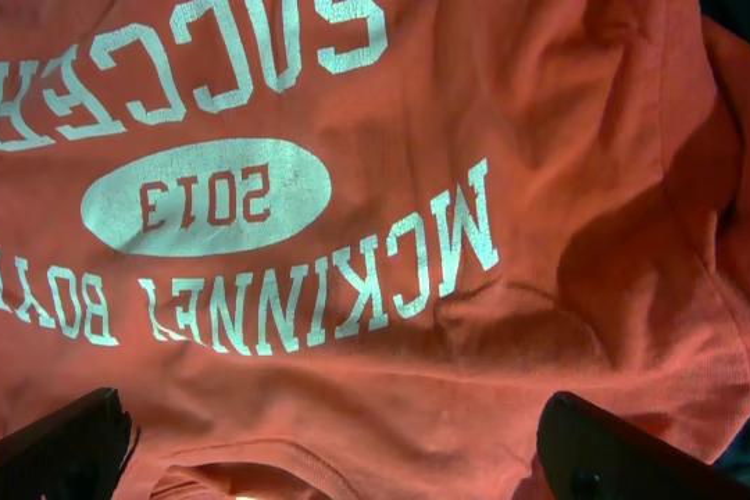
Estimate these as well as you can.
Is the closest approach of the TCP's axis to the oval logo seen at 203,196 within 5 cm? Return a boolean.
False
Estimate the camera's range to the oval logo seen at 203,196.
Approximately 23.1 cm.
